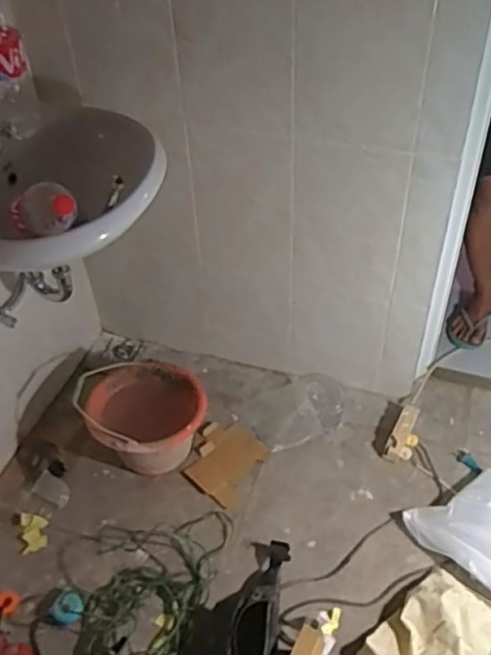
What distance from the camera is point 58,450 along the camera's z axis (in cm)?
169.0

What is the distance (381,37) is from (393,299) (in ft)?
2.01

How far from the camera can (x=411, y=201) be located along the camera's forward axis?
1.37 meters

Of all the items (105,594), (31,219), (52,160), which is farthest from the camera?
(105,594)

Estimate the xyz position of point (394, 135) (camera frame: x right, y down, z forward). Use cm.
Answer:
(29.4, -37.5, 127.9)

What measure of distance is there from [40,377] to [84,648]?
2.284 ft

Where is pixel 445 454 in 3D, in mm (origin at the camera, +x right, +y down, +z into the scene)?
(510, 323, 1653)

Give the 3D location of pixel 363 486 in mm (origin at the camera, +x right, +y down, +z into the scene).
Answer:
(289, 391, 1590)

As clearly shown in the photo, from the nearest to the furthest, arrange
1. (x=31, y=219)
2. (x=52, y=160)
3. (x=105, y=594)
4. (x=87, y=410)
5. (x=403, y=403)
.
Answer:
(x=31, y=219), (x=52, y=160), (x=105, y=594), (x=87, y=410), (x=403, y=403)

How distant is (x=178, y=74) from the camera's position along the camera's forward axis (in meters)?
1.35

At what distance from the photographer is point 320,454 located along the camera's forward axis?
165.7 centimetres

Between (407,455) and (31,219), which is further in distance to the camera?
(407,455)

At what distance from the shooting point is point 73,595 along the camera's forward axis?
1.40 metres

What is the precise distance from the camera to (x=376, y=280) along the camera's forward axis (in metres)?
1.53

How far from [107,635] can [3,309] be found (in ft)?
2.51

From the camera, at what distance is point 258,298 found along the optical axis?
1.73m

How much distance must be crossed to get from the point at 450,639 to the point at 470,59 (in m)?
1.09

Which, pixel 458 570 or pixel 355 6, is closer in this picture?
pixel 355 6

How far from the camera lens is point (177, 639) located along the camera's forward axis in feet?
4.42

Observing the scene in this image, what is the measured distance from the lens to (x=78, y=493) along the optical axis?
1.59 m

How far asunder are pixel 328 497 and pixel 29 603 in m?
0.72

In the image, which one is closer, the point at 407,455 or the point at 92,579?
the point at 92,579

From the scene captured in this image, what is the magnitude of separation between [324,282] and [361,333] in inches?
7.03
